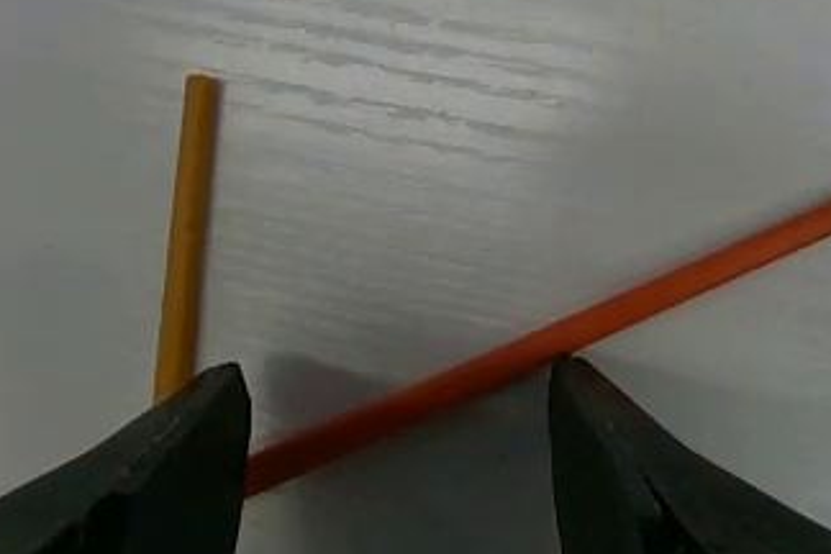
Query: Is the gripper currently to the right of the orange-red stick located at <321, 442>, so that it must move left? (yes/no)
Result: yes
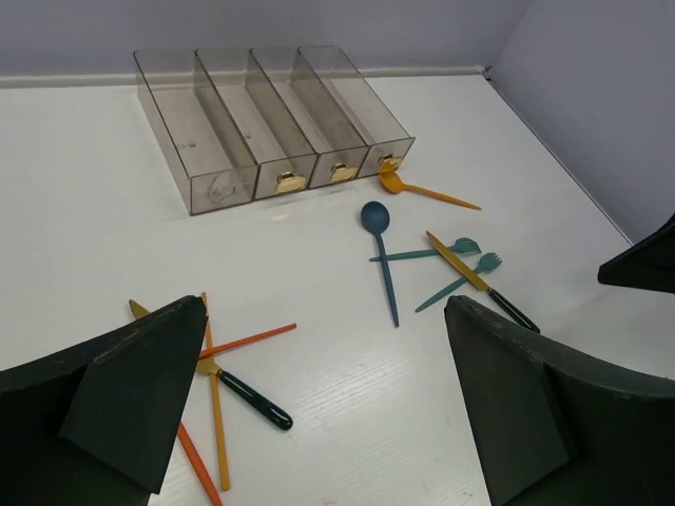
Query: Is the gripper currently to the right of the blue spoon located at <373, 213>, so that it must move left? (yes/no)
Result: no
